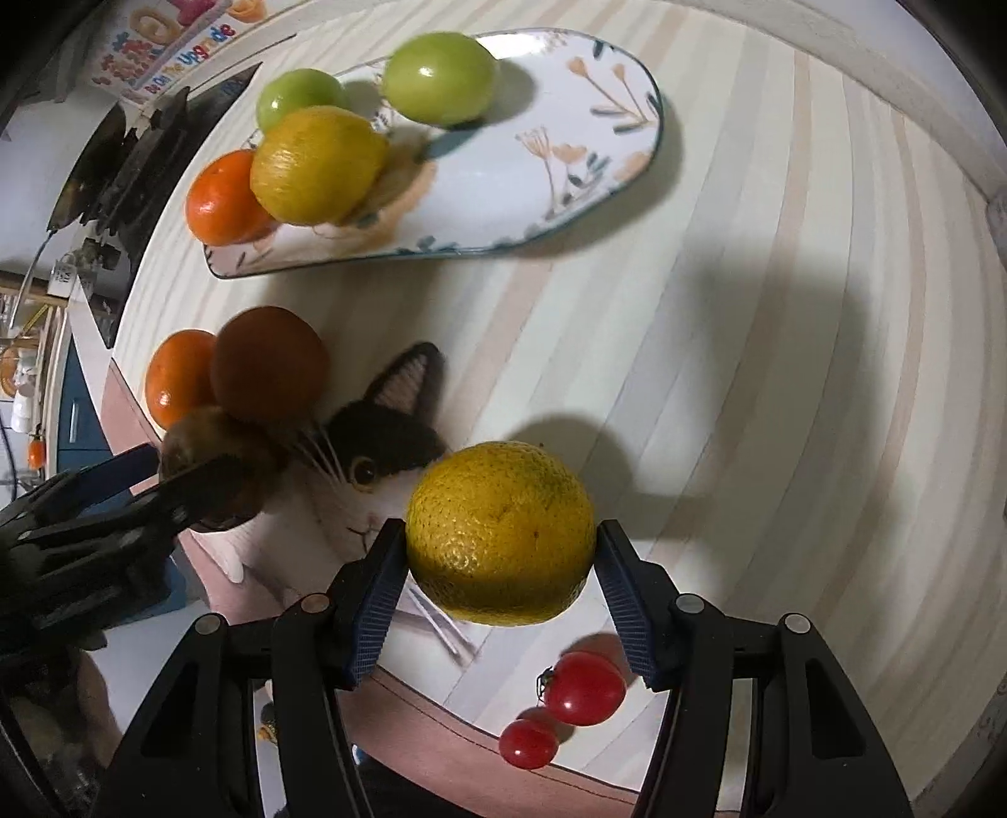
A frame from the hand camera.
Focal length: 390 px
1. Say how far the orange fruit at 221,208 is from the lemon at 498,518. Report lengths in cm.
About 21.2 cm
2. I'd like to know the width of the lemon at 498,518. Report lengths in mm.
About 53 mm
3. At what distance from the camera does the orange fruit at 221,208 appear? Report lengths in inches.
About 5.7 in
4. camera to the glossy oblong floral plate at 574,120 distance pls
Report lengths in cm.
About 13.8 cm
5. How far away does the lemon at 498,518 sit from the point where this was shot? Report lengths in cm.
About 9.6 cm
